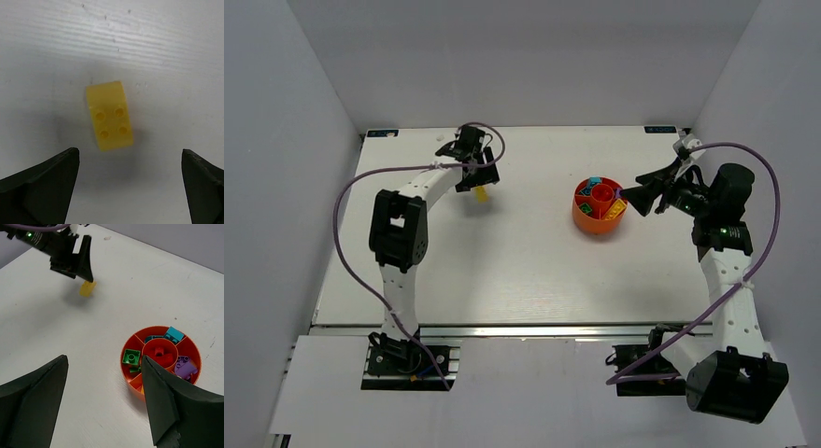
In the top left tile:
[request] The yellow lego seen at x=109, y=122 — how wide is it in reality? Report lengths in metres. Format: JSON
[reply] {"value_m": 0.031}
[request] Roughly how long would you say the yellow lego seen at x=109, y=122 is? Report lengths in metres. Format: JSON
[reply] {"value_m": 0.059}
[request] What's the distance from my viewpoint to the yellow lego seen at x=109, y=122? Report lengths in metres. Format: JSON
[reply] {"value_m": 0.178}
